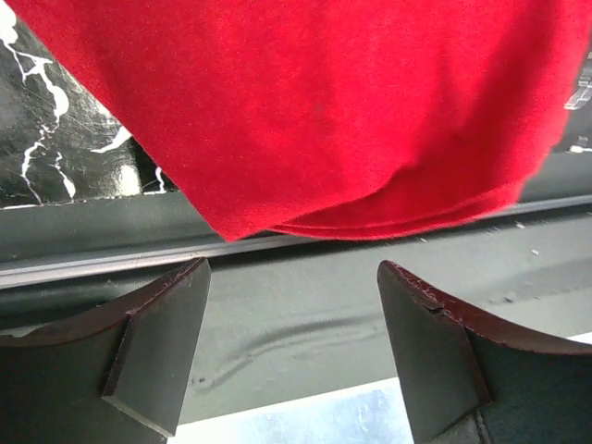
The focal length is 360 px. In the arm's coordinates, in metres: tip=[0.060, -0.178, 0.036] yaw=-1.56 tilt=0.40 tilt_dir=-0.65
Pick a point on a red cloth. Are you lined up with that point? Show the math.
Red cloth: pixel (354, 119)
Going straight down, the gripper lands at: (278, 234)
Error right in the image ≈ 0.029 m
Error up in the image ≈ 0.057 m
Image right, in the arm's axes = (cos(yaw), sin(yaw)) = (cos(-1.56), sin(-1.56)) = (0.011, -1.000)
Image up, in the arm's axes = (-sin(yaw), cos(yaw)) = (1.000, 0.011)
Move = error right * image right + error up * image up = 0.029 * (0.011, -1.000) + 0.057 * (1.000, 0.011) = (0.057, -0.028) m
Goal = tip + move = (0.060, -0.178) + (0.057, -0.028) = (0.117, -0.206) m
Distance to move = sqrt(0.057^2 + (-0.028)^2) = 0.064 m
Lined up (within 0.02 m)? 0.064 >= 0.02, so no
